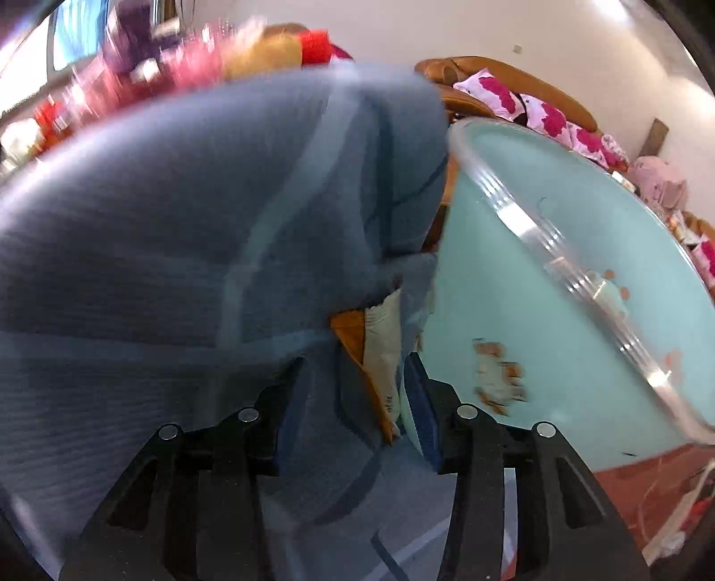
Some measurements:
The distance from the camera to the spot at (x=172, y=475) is 4.5 cm.
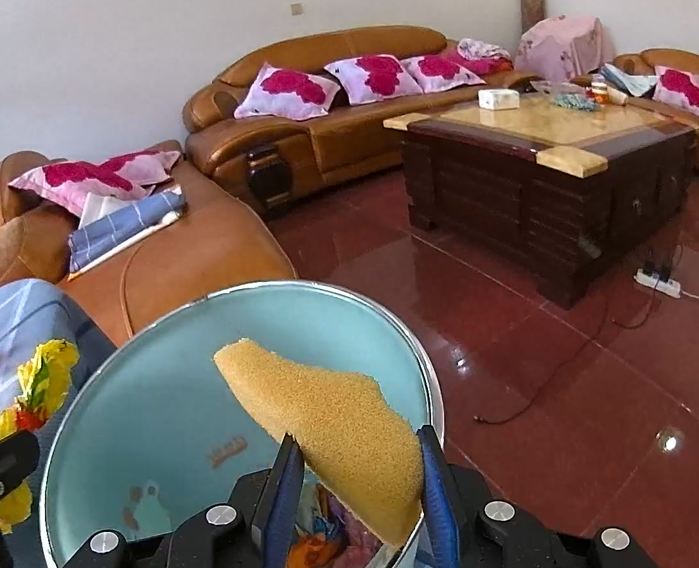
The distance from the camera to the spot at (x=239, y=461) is 31.2 cm.
